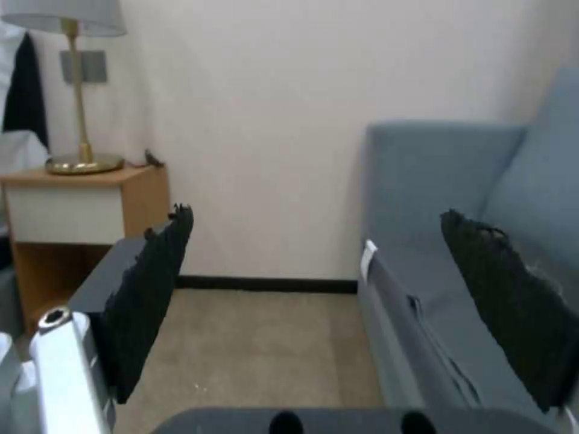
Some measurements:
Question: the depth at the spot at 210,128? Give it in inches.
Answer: It's about 47.4in away.

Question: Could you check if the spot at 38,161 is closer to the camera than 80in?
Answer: yes

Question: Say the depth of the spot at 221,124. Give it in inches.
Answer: Estimated at 47.2in.

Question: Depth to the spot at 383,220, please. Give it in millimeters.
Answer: 1066mm, roughly.

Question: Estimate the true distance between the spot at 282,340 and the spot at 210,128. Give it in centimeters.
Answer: Close to 69.1cm.

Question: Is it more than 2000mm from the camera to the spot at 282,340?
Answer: no

